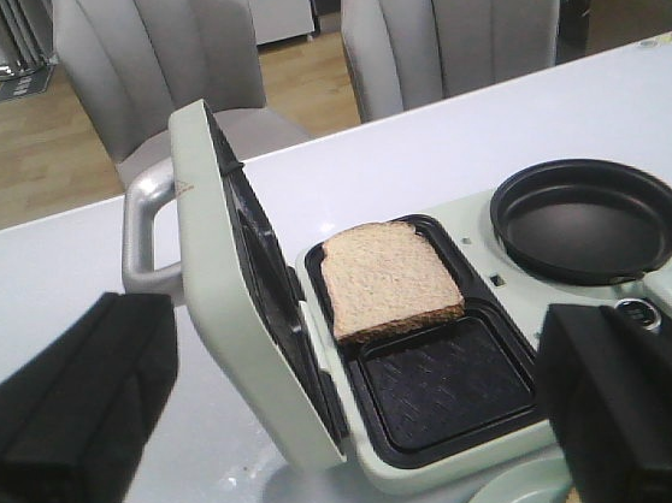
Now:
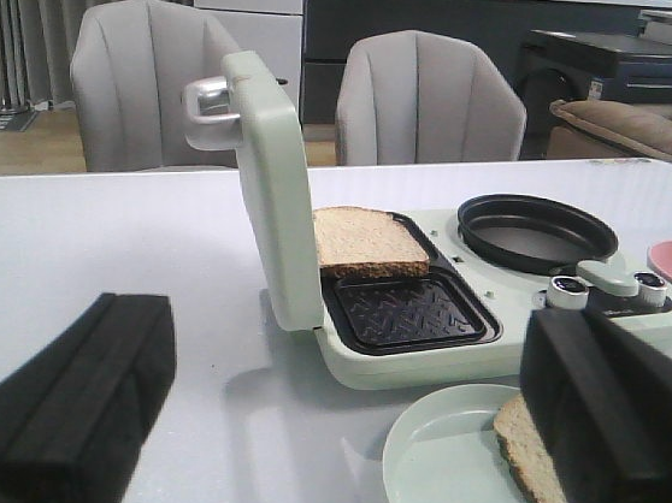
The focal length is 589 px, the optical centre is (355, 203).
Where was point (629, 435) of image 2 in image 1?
on the gripper
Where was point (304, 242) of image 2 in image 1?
[295, 415]
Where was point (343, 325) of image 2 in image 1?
[374, 421]
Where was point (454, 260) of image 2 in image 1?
[493, 282]
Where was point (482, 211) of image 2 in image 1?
[520, 191]
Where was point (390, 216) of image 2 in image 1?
[412, 226]
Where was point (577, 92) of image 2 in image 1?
out of view
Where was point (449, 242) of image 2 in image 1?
[485, 251]
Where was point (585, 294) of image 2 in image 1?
[656, 325]
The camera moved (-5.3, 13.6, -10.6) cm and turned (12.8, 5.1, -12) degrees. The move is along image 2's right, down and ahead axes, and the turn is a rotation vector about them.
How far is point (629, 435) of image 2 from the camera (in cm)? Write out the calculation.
Match in image 1: it moves with the camera, so can't triangulate
Depth by eye ~ 7.7 cm
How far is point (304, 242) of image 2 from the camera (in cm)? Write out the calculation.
Match in image 1: (295, 415)
Lens distortion: small
Without the rotation = (295, 415) rotated by (-12.8, -5.1, 12) degrees = (168, 558)
Disparity in y = 558 - 242 = 316 px
Pixels from centre = 558 - 203 = 355 px
Depth = (focal length * move down - pixels from centre * move ahead) / disparity = (589 * 13.6 - 355 * (-10.6)) / 316 = (8010.4 - (-3763)) / 316 = 11773.4 / 316 = 37.3 cm
